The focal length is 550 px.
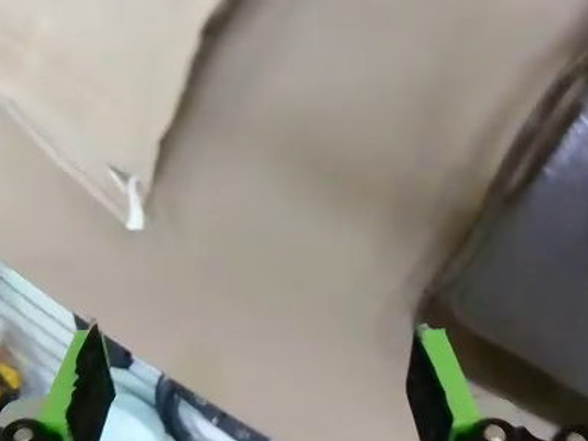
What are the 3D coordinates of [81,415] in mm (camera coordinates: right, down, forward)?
(-45, 43, 109)

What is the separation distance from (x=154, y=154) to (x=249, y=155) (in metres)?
0.06

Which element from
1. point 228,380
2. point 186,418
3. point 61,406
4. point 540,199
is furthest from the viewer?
point 186,418

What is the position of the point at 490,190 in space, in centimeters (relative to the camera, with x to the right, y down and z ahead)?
(10.9, -1.5, 29.5)

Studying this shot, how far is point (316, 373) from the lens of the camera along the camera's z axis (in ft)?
1.23

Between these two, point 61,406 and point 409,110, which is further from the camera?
point 409,110

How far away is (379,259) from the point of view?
32.8 centimetres

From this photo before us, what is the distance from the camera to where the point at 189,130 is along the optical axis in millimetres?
324

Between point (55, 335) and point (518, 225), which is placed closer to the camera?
point (518, 225)

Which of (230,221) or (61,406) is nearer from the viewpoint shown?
(61,406)

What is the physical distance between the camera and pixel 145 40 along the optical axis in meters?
0.29

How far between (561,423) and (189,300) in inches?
10.51

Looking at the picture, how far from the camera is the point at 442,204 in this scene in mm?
305

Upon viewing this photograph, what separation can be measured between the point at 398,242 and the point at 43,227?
0.840 ft

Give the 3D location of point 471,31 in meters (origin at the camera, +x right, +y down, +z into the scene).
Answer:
(0.093, -0.096, 0.264)

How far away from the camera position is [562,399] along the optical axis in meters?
0.33

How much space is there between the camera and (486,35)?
26.3cm

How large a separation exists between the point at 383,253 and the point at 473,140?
85 mm

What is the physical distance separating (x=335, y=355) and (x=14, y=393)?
1.747 feet

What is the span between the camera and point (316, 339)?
0.36 m

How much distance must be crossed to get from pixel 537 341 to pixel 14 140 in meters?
0.38

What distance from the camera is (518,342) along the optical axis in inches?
12.82

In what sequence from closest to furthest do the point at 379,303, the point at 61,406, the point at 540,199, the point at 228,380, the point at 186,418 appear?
the point at 61,406 < the point at 540,199 < the point at 379,303 < the point at 228,380 < the point at 186,418
